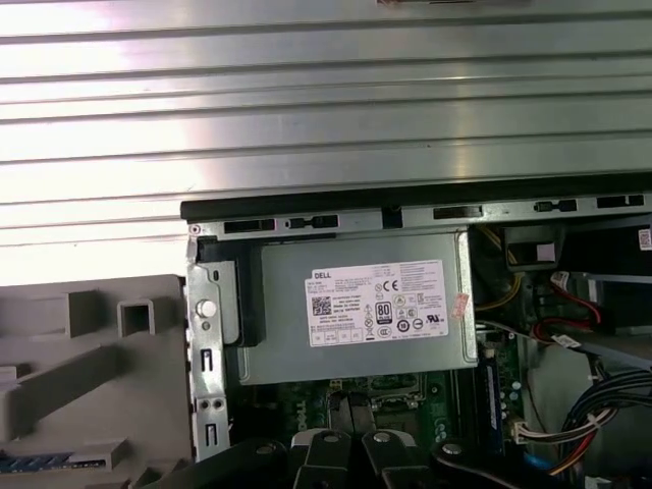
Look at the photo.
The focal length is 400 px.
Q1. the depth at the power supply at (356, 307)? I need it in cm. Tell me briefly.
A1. I'd estimate 22.3 cm.

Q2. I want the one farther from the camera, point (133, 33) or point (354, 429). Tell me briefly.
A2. I'd go with point (133, 33).

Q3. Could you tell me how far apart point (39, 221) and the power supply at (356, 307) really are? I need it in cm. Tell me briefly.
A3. roughly 33.2 cm

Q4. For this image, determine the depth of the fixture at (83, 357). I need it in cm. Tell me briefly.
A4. The camera is 32.3 cm from the fixture at (83, 357).

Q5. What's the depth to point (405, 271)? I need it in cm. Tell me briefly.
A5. About 22.5 cm from the camera.

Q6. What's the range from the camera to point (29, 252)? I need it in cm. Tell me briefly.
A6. Looks like 37.5 cm.

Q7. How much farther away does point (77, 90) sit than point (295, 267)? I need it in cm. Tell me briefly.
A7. Roughly 15.9 cm farther from the camera.

